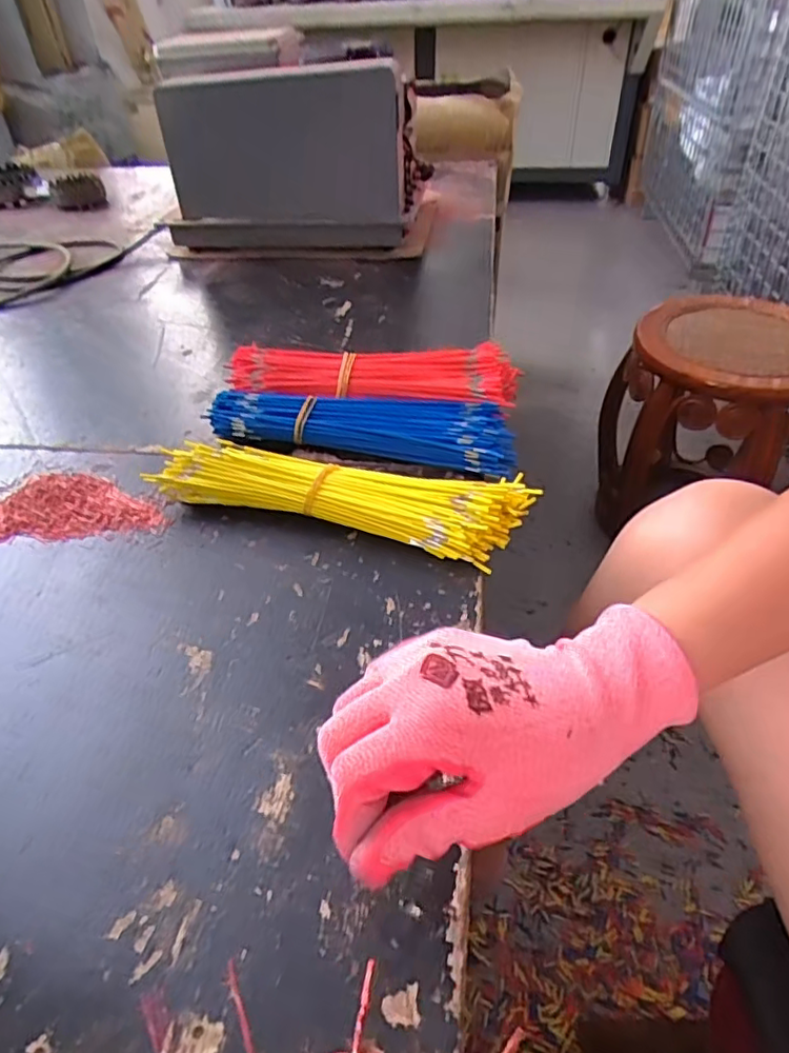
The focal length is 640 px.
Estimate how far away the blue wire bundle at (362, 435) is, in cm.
52.4
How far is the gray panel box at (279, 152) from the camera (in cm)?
79.9
